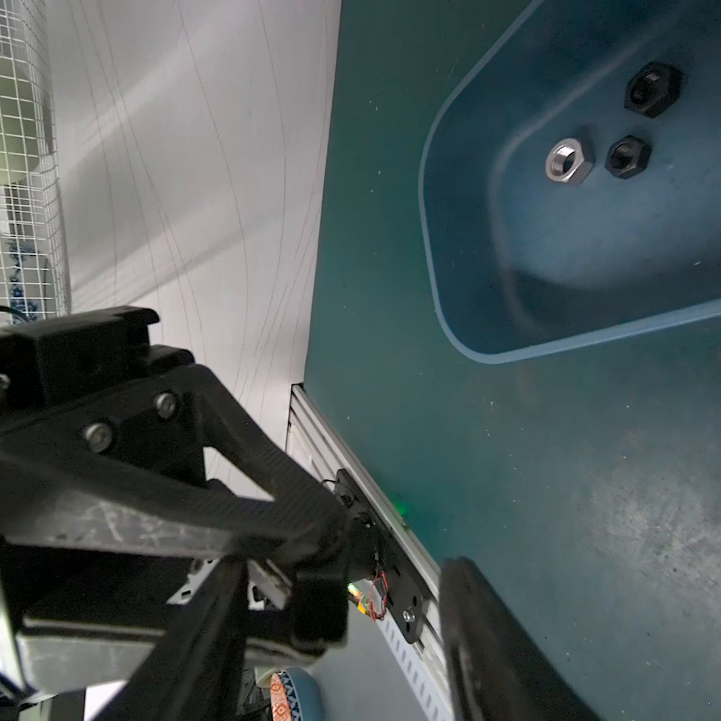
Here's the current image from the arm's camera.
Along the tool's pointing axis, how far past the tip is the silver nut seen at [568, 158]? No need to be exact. approximately 21 cm
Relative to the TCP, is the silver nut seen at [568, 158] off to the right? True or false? true
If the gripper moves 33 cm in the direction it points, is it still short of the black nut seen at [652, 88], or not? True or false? false
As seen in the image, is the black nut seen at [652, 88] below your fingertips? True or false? false
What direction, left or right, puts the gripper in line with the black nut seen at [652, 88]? right
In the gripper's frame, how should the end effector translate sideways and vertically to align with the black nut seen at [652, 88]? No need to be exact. 16 cm to the right / 11 cm up
